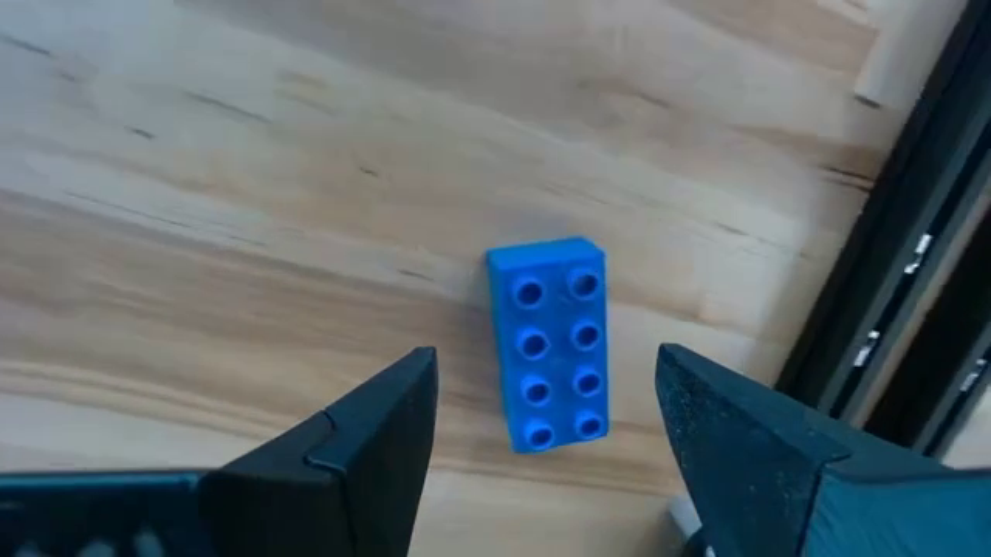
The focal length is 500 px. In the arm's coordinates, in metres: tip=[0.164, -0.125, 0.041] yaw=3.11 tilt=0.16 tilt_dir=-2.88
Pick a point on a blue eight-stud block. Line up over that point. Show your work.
Blue eight-stud block: at (548, 342)
Spot straight below the gripper: (523, 304)
Error right in the image ≈ 0.007 m
Error up in the image ≈ -0.013 m
Image right, in the arm's axes = (cos(yaw), sin(yaw)) = (cos(3.11), sin(3.11)) = (-1.000, 0.032)
Image up, in the arm's axes = (-sin(yaw), cos(yaw)) = (-0.032, -1.000)
Move = error right × image right + error up × image up = 0.007 × (-1.000, 0.032) + (-0.013) × (-0.032, -1.000) = (-0.007, 0.013) m
New position = tip + move = (0.164, -0.125) + (-0.007, 0.013) = (0.157, -0.112) m
Distance to move = √((-0.007)² + 0.013²) = 0.015 m
Lined up to begin with (within 0.02 m)? 0.015 < 0.02, so yes
